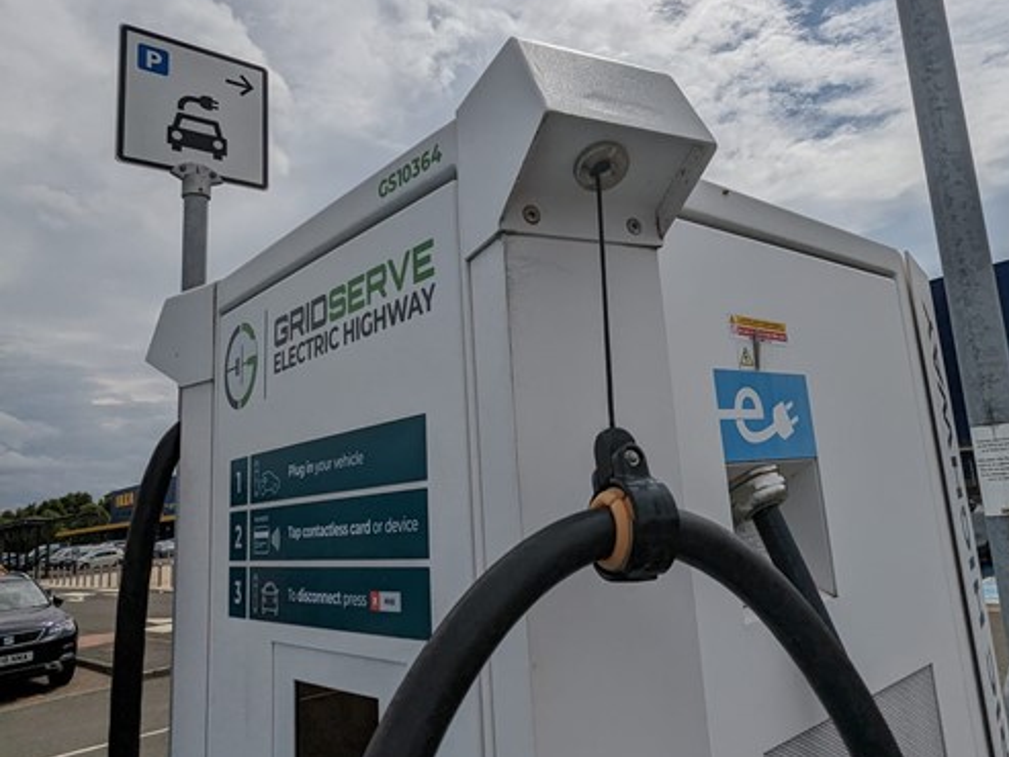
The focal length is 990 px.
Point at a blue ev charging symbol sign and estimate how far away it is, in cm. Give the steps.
Pixel: (764, 416)
Endpoints: (713, 375), (815, 457)
Apparent size = sqrt((815 - 713)^2 + (457 - 375)^2) = 131 px
Physical size: about 20.9 cm
Depth = focal length * physical size / apparent size = 990 * 20.9 / 131 = 157.9 cm
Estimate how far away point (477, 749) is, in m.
1.15
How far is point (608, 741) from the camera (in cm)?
112.2
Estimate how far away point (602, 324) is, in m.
1.25
